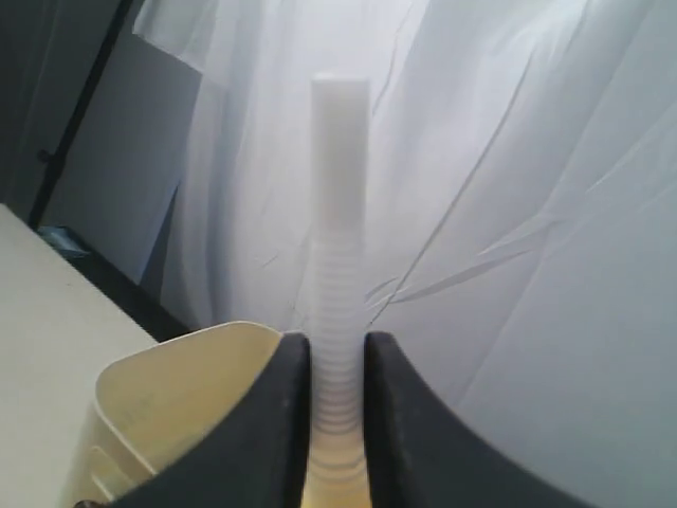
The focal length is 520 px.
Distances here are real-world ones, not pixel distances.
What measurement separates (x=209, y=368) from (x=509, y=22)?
522mm

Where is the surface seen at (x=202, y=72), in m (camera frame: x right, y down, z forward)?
(-0.256, -0.305, 1.000)

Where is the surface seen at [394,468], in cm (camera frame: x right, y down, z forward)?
(0.8, 3.2, 7.1)

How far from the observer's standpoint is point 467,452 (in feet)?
0.232

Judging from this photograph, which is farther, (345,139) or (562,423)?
(562,423)

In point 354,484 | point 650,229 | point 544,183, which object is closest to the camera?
point 354,484

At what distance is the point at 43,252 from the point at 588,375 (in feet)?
2.633

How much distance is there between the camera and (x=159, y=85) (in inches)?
44.67

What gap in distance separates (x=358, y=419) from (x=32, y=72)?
175.7cm

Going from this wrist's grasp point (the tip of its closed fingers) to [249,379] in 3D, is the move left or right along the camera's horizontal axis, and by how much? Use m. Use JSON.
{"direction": "left", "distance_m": 0.103}

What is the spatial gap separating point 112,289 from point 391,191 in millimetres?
772

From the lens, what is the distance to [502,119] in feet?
2.041

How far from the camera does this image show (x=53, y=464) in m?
0.504

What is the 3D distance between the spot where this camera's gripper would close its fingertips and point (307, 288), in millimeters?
690

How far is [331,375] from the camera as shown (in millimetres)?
107

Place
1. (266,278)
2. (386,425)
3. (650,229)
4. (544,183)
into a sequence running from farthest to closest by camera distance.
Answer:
(266,278)
(544,183)
(650,229)
(386,425)

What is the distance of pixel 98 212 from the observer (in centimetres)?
128.7

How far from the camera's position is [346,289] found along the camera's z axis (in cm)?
10.2

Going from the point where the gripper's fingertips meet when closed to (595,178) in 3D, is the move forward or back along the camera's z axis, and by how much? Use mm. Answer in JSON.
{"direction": "forward", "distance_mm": 454}

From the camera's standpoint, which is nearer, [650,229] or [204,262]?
[650,229]

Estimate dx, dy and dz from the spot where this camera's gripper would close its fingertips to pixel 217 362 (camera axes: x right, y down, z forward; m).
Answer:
(-0.132, 0.112, 0.459)

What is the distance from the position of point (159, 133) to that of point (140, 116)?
0.241ft

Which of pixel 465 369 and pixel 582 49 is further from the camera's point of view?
pixel 465 369

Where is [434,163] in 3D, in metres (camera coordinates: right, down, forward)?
(0.125, -0.089, 0.672)

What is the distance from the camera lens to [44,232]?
1.294 metres

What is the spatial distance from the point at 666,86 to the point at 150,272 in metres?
1.036

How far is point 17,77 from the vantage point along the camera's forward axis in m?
1.570
